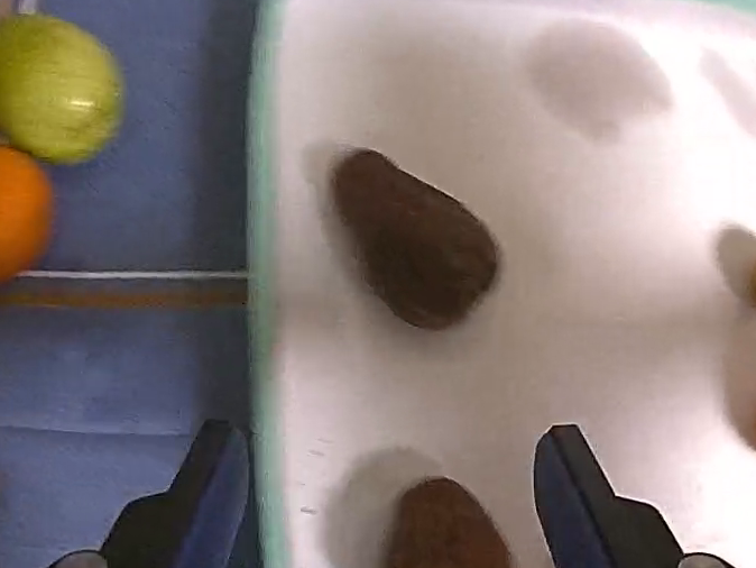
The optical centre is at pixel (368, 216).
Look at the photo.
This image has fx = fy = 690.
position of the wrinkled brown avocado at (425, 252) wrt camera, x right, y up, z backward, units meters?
(0.011, 0.000, -0.169)

